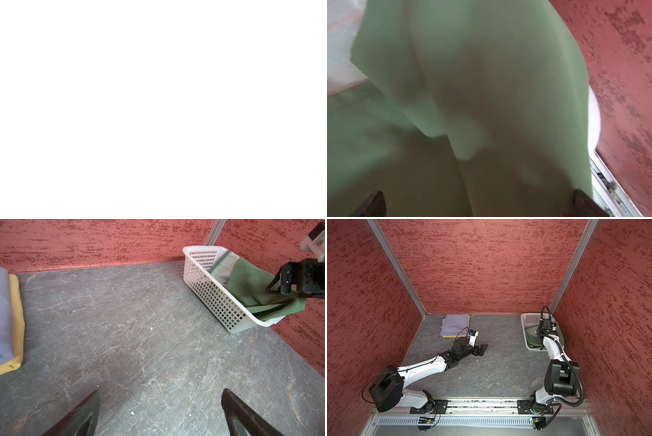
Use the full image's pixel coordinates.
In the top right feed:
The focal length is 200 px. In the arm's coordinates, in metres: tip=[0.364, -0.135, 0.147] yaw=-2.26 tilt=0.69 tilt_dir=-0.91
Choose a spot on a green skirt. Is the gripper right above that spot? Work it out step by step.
Green skirt: at (455, 39)
Where the gripper would land: (451, 165)
Offset right in the image ≈ -0.007 m
Offset up in the image ≈ 0.089 m
Image right, in the arm's axes = (cos(yaw), sin(yaw)) = (cos(-2.26), sin(-2.26)) = (-0.636, -0.772)
Image up, in the arm's axes = (-sin(yaw), cos(yaw)) = (0.772, -0.636)
Move = offset right × image right + offset up × image up = -0.007 × (-0.636, -0.772) + 0.089 × (0.772, -0.636) = (0.073, -0.051) m
Target = tip + move = (0.364, -0.135) + (0.073, -0.051) = (0.437, -0.186) m
Distance to move = √(0.073² + (-0.051)²) = 0.089 m
Lined up (within 0.02 m)? 0.089 ≥ 0.02, so no
